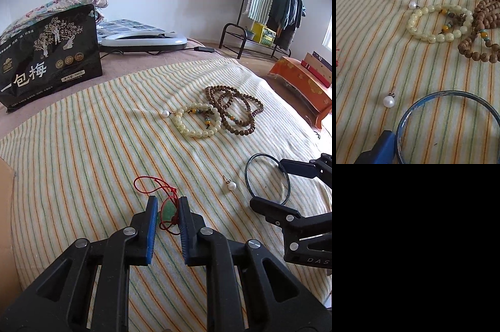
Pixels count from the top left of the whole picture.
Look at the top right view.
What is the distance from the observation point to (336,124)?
0.135 meters

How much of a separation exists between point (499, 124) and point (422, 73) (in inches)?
2.73

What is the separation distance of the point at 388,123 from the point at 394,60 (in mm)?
55

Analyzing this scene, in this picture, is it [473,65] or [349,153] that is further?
[473,65]

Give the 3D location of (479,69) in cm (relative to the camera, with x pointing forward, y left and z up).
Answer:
(14.4, -4.7, 0.9)

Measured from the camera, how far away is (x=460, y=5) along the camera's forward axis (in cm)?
19.1

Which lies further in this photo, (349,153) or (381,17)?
(381,17)

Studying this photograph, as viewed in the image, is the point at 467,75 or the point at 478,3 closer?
the point at 467,75

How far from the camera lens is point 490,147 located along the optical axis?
0.111 m

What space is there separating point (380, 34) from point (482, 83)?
10.7cm

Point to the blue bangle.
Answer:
(451,142)

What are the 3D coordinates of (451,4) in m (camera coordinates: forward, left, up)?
(0.186, -0.032, 0.081)

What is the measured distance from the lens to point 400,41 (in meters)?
0.172

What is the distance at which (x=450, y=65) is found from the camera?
0.149m

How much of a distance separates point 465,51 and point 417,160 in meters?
0.086

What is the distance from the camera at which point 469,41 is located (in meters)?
0.156

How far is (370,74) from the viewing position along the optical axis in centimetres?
15.7

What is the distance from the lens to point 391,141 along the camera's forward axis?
0.110m
